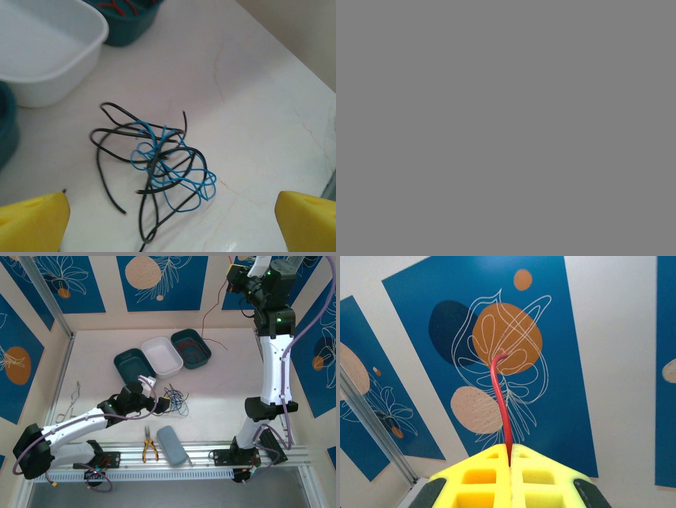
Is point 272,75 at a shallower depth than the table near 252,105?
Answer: no
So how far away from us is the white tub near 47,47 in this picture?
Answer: 298 mm
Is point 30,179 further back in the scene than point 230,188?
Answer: no
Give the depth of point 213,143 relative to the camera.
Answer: 314 mm
